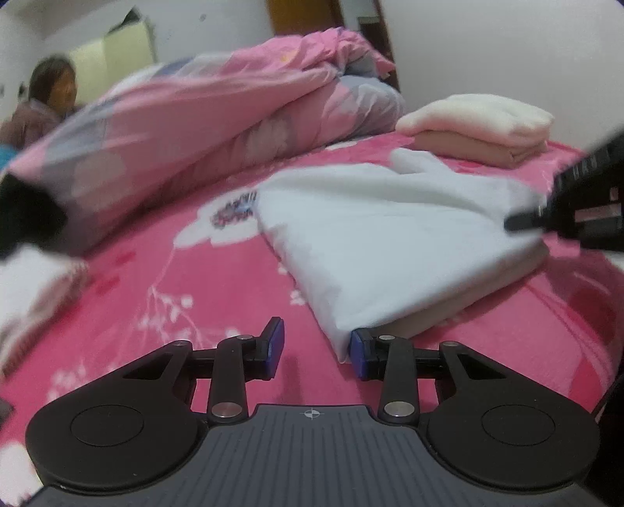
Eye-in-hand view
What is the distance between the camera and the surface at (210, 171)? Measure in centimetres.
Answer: roughly 63.6 cm
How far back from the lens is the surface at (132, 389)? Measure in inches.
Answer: roughly 2.4 in
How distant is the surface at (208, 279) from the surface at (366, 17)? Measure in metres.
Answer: roughly 3.037 m
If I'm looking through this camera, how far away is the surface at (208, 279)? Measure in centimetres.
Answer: roughly 30.5 cm
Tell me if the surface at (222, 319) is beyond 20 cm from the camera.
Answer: yes
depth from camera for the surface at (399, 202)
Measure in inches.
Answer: roughly 10.3 in
